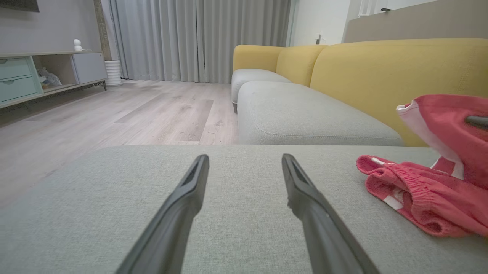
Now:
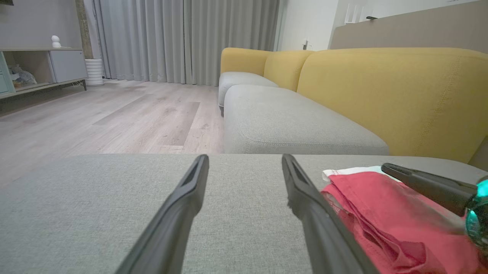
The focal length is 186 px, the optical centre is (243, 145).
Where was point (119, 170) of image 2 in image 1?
[152, 157]
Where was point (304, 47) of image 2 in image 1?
[317, 41]
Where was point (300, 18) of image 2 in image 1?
[313, 12]
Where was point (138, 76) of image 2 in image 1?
[154, 76]
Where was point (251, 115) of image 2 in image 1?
[265, 110]
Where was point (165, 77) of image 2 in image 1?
[179, 76]
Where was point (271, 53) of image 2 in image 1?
[283, 49]
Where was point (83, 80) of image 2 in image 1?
[103, 81]
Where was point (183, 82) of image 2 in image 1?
[197, 80]
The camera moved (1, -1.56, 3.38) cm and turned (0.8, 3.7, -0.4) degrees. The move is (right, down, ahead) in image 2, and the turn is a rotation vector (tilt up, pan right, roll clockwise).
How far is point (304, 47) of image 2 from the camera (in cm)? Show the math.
In image 1: (317, 41)
Lens distortion: small
Without the rotation = (317, 41) rotated by (-0.8, -3.7, 0.4) degrees = (304, 47)
Shift in x = 304 - 304 = 0 px, too small to triangulate
Depth by eye ≈ 212.5 cm
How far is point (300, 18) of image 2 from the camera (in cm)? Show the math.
In image 1: (313, 12)
Lens distortion: small
Without the rotation = (313, 12) rotated by (-0.8, -3.7, 0.4) degrees = (300, 19)
Shift in y = 19 - 18 = 1 px, too small to triangulate
Depth by eye ≈ 223.1 cm
